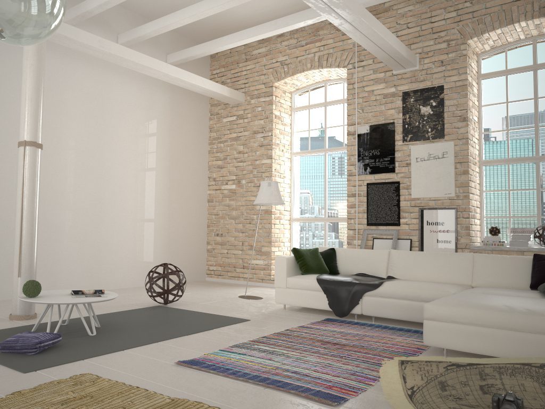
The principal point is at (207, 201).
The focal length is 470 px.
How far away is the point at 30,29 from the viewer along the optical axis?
2.38 meters

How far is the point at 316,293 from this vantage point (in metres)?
5.68

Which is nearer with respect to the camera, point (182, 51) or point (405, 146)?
point (405, 146)

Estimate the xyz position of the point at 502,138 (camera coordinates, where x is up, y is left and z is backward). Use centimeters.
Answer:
(93, -433, -694)

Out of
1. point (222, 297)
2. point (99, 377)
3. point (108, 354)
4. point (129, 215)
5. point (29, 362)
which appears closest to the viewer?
point (99, 377)

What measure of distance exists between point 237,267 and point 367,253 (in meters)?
3.34

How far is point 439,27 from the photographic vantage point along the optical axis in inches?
274

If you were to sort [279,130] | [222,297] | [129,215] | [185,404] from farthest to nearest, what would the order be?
[279,130] → [129,215] → [222,297] → [185,404]

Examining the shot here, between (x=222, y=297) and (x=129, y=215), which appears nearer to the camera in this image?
(x=222, y=297)

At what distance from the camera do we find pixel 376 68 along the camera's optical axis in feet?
24.7

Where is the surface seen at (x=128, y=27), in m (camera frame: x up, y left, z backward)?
(3.01, 1.36, -8.20)

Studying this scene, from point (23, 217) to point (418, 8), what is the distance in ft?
20.9

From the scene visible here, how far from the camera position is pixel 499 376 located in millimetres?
2860

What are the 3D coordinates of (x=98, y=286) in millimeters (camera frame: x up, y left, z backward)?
(-1352, 1739, -7577)

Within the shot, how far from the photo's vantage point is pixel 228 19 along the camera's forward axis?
8.51 metres

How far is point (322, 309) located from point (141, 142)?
4.24 m

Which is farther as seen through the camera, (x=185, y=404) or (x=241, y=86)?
(x=241, y=86)

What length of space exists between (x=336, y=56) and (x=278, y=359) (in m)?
5.92

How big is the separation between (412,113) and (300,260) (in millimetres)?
2998

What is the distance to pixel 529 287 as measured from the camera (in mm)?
4896

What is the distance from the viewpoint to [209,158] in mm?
9694

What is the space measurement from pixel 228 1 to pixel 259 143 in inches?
119

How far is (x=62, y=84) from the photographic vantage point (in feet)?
23.6
